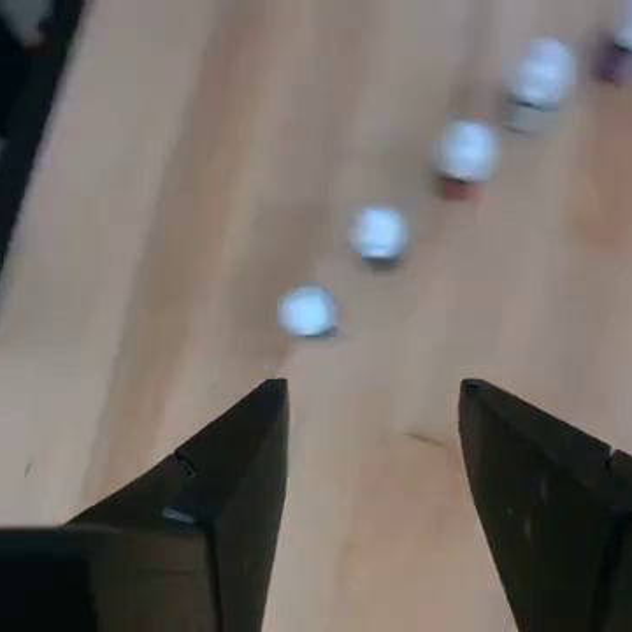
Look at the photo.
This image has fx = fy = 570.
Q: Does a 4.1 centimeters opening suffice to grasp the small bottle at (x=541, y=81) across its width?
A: Yes.
